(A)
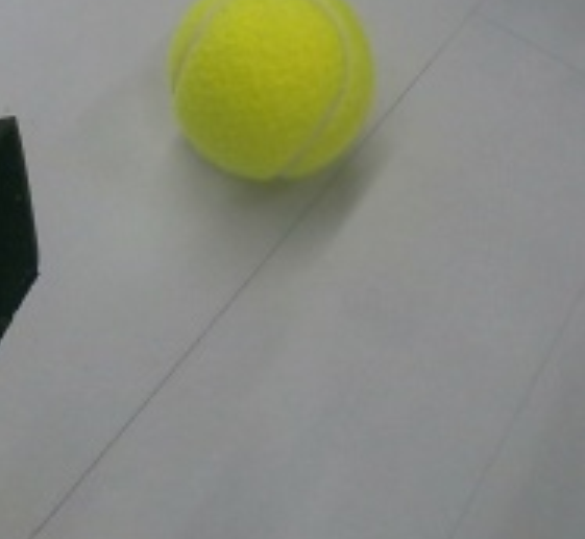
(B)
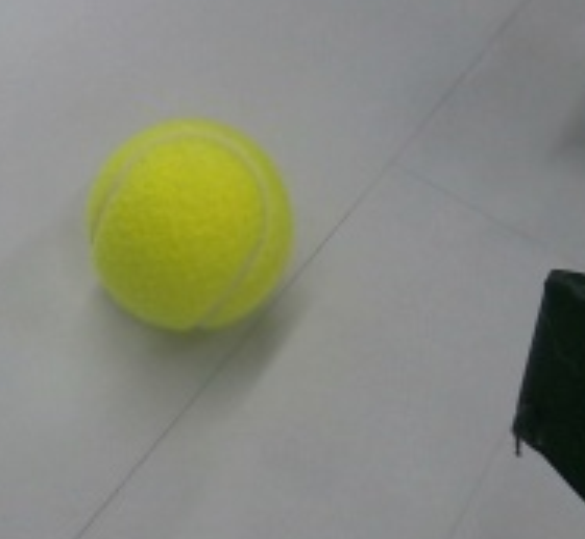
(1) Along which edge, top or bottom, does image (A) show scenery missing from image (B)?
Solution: bottom
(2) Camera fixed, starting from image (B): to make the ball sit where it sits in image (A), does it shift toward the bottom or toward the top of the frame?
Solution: toward the top
